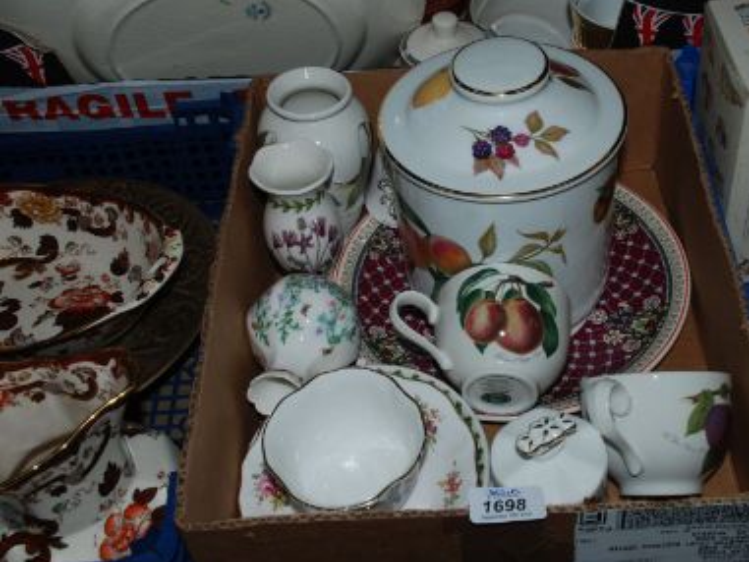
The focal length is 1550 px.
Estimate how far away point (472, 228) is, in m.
1.00
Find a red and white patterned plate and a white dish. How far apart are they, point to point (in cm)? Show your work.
Red and white patterned plate: pixel (594, 342), depth ~ 108.9 cm
White dish: pixel (439, 464), depth ~ 100.5 cm
Difference across the image ~ 13.2 cm
Depth difference = 108.9 - 100.5 = 8.4 cm
Distance = sqrt(difference across the image**2 + depth difference**2) = sqrt(13.2**2 + 8.4**2) = 15.6 cm
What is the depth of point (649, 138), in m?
1.22
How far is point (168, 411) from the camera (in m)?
1.14
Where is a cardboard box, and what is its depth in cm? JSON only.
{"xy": [449, 533], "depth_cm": 90.6}
